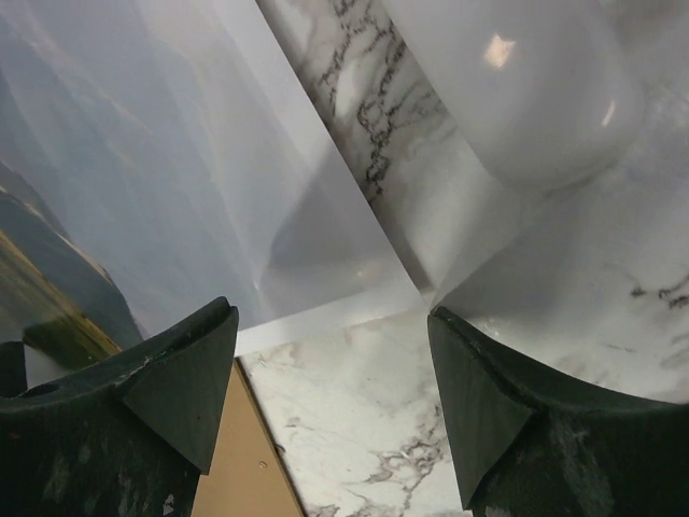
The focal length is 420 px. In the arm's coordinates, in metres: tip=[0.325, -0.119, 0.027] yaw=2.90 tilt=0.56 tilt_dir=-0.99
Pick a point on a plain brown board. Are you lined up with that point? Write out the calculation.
Plain brown board: at (248, 484)
Going straight down, the gripper lands at: (352, 291)
Offset right in the image ≈ -0.073 m
Offset up in the image ≈ -0.162 m
Image right, in the arm's axes = (cos(yaw), sin(yaw)) = (cos(2.90), sin(2.90)) = (-0.971, 0.239)
Image up, in the arm's axes = (-sin(yaw), cos(yaw)) = (-0.239, -0.971)
Move = offset right × image right + offset up × image up = -0.073 × (-0.971, 0.239) + (-0.162) × (-0.239, -0.971) = (0.110, 0.140) m
New position = tip + move = (0.325, -0.119) + (0.110, 0.140) = (0.435, 0.021) m
Length of the move = √(0.110² + 0.140²) = 0.178 m
Lined up (within 0.02 m)? 0.178 ≥ 0.02, so no
